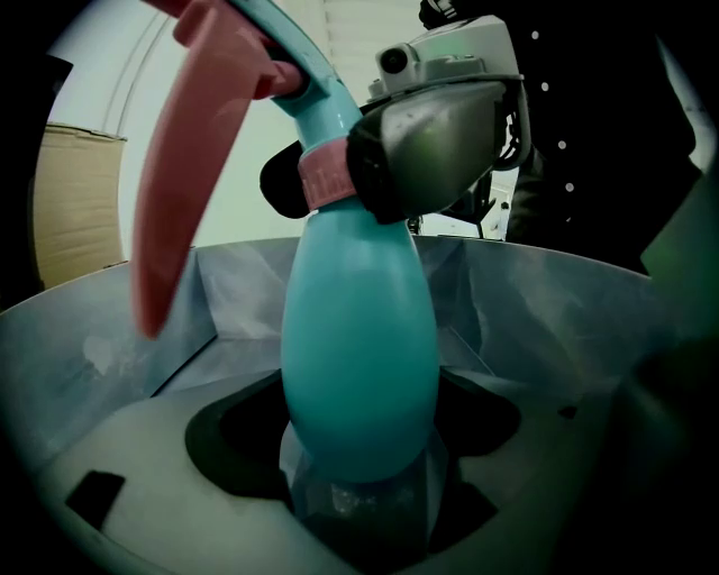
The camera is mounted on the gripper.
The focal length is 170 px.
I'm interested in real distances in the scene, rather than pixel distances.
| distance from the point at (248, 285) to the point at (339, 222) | 18.6 centimetres |
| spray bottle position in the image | (357, 372) |
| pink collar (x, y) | (324, 174) |
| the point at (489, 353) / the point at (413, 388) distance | 14.2 centimetres |
